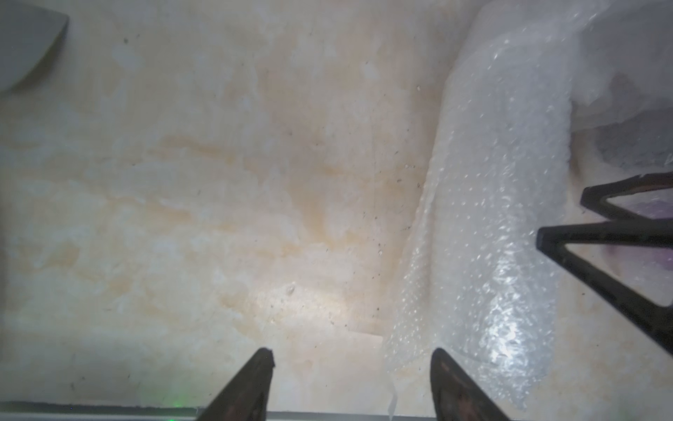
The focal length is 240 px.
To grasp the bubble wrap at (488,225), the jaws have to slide right.
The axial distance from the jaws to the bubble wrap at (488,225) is 3.1 inches.
